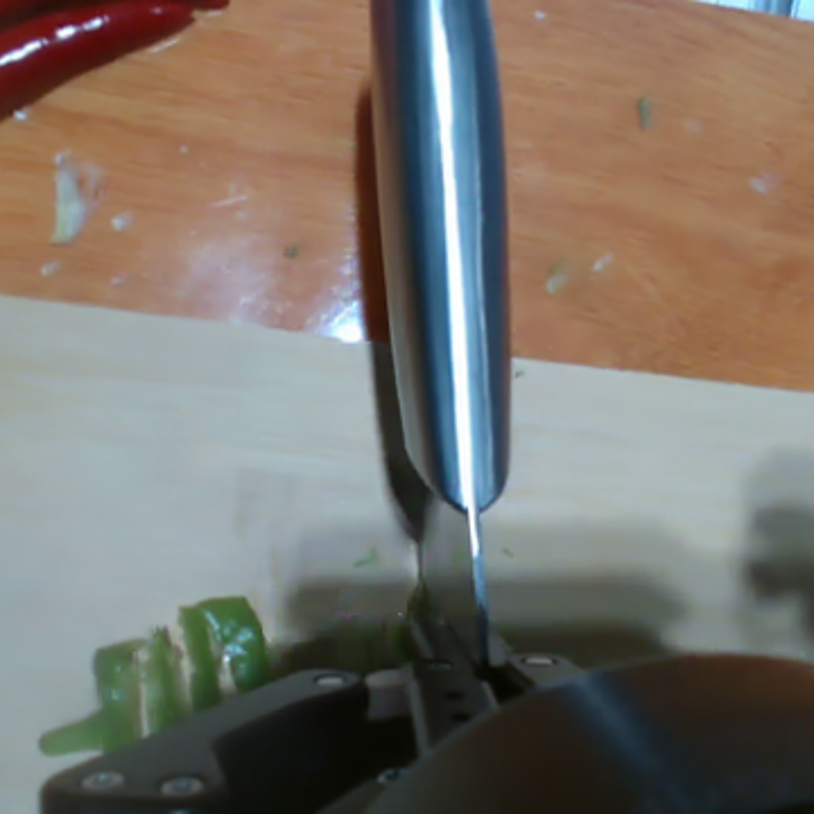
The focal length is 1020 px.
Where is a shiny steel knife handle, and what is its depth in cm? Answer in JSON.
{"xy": [435, 64], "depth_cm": 17.6}
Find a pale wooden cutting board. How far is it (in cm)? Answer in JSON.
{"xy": [89, 466], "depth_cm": 26.0}
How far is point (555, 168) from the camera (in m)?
0.278
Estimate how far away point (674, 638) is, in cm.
25.4
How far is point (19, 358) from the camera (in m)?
0.263
